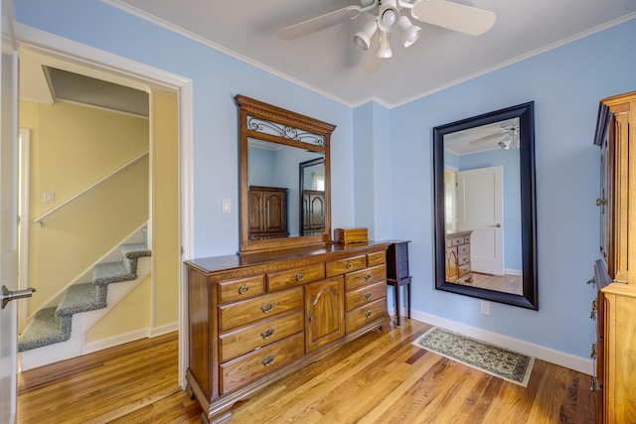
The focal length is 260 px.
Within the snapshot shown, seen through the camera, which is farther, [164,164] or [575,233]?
[164,164]

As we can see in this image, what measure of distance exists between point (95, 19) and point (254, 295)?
6.15 feet

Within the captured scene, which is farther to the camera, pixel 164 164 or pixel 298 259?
pixel 164 164

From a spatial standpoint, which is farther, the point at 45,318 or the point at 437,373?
the point at 45,318

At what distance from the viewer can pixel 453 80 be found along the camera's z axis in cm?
252

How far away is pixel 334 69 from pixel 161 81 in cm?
137

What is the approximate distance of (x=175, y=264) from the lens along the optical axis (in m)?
2.65

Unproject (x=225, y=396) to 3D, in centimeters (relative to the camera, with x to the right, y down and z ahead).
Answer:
(-53, 106, 149)

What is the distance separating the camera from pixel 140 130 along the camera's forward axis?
334 cm

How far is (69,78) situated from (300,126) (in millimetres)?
2268

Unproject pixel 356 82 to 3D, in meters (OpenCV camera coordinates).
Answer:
(0.37, -1.26, 2.54)

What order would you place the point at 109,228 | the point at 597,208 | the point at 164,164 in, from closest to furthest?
the point at 597,208, the point at 164,164, the point at 109,228

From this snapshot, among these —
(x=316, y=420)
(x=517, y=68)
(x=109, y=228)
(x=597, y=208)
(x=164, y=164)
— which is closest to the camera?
(x=316, y=420)

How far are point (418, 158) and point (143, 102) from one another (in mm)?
3226

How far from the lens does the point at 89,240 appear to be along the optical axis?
2959mm

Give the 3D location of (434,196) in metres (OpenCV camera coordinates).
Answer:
(1.20, -0.16, 2.69)

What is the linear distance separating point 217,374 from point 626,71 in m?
3.23

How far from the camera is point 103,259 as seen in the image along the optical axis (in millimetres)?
2961

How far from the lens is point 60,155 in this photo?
2.84m

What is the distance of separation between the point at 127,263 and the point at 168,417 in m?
1.61

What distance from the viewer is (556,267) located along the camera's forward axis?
201cm

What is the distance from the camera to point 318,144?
2.64 metres

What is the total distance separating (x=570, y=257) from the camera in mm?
1947
